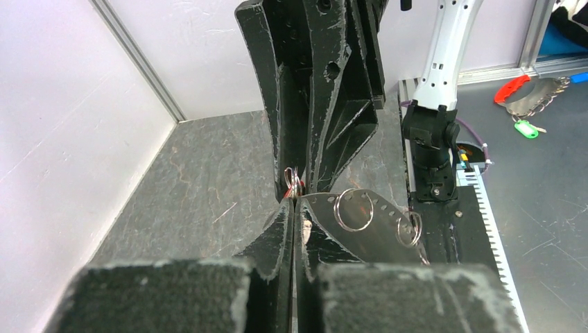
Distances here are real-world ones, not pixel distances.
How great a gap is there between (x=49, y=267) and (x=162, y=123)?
499mm

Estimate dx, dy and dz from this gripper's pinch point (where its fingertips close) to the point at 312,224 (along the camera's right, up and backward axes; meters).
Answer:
(0.007, -0.002, 0.040)

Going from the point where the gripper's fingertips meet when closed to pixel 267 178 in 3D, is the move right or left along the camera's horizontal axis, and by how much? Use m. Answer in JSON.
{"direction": "left", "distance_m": 0.070}

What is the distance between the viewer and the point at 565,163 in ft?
1.728

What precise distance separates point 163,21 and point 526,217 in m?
0.925

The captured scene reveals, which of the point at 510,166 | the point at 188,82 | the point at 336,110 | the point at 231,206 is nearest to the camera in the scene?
the point at 336,110

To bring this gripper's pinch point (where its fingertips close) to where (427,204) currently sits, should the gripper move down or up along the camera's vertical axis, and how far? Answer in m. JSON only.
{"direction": "down", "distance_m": 0.049}

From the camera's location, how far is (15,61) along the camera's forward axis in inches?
23.71

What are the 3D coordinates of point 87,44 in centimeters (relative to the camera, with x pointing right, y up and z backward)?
(-53.1, 30.8, -74.3)

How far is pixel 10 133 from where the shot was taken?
586 mm

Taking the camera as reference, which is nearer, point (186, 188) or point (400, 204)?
point (400, 204)

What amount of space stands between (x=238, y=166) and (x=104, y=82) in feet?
1.387

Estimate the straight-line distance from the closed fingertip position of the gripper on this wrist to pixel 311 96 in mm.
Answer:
64

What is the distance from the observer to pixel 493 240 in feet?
1.553

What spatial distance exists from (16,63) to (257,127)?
0.530m

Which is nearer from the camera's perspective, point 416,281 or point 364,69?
point 416,281

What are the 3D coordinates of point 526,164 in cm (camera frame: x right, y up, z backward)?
(42.0, 0.6, -54.7)

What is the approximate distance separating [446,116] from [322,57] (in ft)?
1.299

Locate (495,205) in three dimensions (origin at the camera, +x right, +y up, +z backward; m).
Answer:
(0.338, -0.064, -0.511)

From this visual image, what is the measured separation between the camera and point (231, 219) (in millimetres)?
652

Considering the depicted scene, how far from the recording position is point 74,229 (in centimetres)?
68.4

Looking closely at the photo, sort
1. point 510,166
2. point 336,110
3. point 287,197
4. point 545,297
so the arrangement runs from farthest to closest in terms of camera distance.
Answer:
point 510,166 > point 545,297 > point 336,110 > point 287,197

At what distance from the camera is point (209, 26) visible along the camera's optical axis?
785 mm

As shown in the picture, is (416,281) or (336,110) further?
(336,110)

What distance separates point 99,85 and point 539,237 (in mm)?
992

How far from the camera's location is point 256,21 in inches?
6.68

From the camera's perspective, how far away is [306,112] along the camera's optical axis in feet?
0.638
